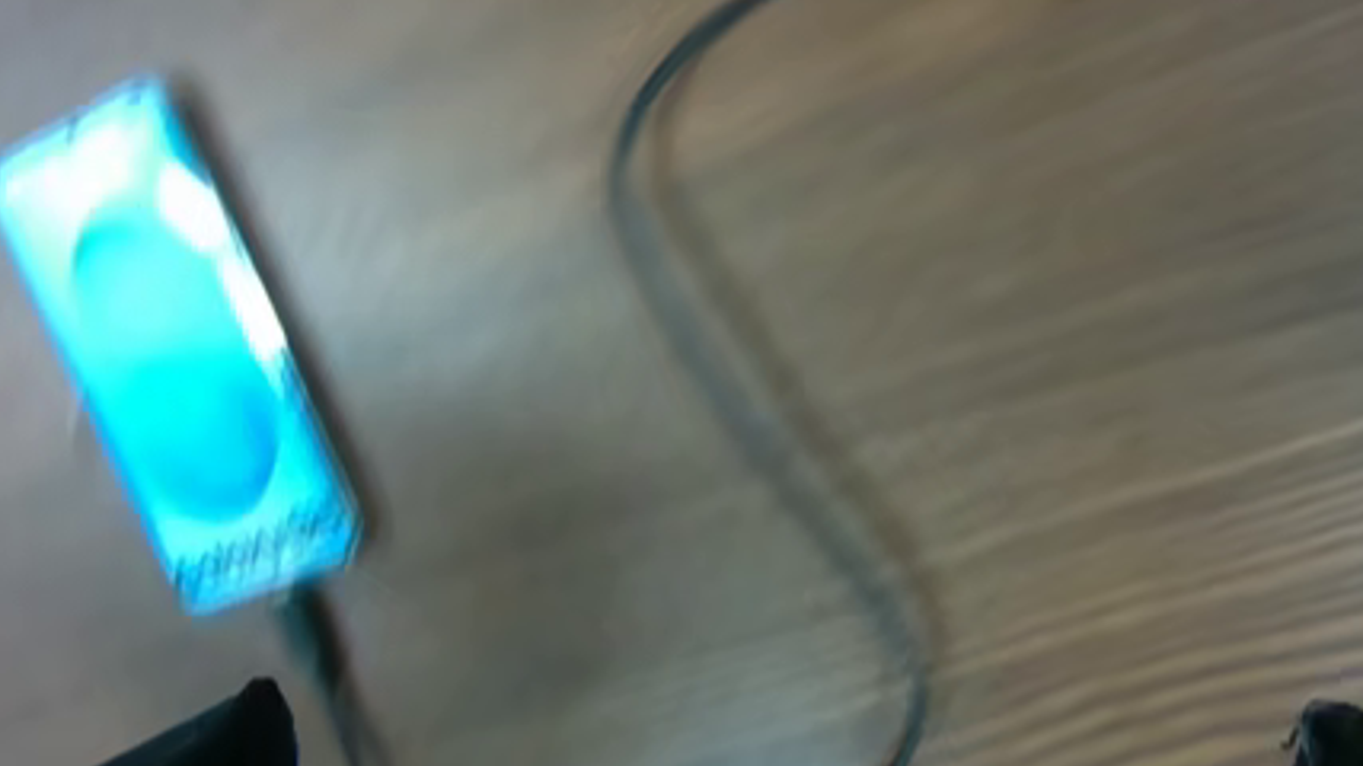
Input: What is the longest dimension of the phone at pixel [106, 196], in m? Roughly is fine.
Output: Physically, the phone at pixel [106, 196] is about 0.15 meters in length.
